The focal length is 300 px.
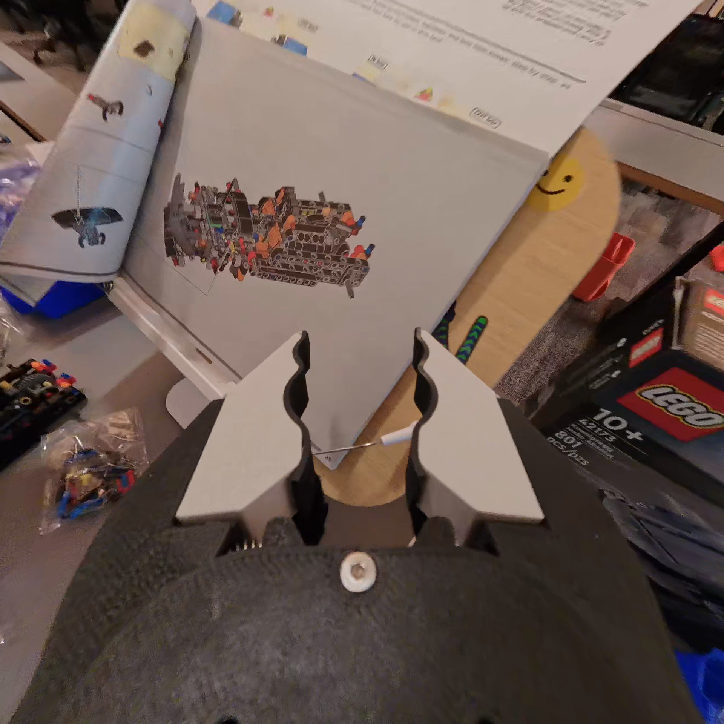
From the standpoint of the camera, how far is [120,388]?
37.8 centimetres

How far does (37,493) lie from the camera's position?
307 millimetres

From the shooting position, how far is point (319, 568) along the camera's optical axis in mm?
50

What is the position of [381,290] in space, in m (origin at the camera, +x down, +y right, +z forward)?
(-0.039, 0.010, 0.166)

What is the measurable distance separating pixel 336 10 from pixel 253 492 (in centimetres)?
27.1

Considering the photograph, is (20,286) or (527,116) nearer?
(527,116)

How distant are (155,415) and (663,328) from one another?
1.529 feet

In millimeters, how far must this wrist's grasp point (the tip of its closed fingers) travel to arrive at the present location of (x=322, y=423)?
63

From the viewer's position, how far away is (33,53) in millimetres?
2987

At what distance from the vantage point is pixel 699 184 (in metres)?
0.954

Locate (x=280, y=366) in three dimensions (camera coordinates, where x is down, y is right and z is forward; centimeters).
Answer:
(0.1, -2.8, 10.5)

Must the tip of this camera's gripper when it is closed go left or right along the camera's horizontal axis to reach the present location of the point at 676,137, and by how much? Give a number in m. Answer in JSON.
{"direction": "right", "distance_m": 1.226}

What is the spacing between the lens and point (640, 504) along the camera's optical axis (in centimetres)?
22.4

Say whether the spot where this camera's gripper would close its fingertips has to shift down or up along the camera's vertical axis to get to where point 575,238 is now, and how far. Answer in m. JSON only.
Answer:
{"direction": "up", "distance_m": 0.040}

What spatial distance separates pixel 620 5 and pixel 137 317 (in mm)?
330

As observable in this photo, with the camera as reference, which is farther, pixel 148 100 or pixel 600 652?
pixel 148 100

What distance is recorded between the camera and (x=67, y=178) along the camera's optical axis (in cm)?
19.8

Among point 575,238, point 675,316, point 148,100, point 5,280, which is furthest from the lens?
point 5,280

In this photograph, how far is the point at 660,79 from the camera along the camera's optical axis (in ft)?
7.134

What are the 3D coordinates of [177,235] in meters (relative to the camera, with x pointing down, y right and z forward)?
(-0.093, -0.135, 0.223)

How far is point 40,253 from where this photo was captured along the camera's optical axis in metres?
0.201

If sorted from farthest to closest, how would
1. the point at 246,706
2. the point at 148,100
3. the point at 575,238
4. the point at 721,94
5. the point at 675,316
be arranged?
the point at 721,94, the point at 148,100, the point at 675,316, the point at 575,238, the point at 246,706

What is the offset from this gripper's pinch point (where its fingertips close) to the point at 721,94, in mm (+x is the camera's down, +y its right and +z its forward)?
(-1858, 2519, 1976)

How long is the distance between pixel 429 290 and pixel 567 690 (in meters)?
0.141

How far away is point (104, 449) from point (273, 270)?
30.7 cm

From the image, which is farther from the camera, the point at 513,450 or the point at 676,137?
the point at 676,137

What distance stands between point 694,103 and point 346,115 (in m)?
3.490
